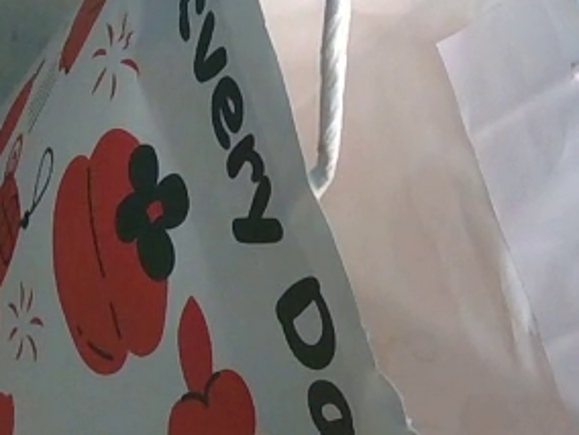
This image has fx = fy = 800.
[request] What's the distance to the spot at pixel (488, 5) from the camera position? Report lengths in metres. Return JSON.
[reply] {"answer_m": 0.273}
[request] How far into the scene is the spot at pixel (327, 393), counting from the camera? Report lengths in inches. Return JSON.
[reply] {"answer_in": 5.3}
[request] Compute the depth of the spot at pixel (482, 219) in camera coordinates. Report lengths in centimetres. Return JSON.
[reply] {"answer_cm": 27.1}
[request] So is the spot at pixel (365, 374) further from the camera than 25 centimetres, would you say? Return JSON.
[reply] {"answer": false}
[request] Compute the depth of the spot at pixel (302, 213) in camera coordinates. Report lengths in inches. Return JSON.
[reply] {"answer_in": 5.2}
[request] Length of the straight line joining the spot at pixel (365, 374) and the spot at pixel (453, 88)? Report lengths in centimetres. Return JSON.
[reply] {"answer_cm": 17.7}
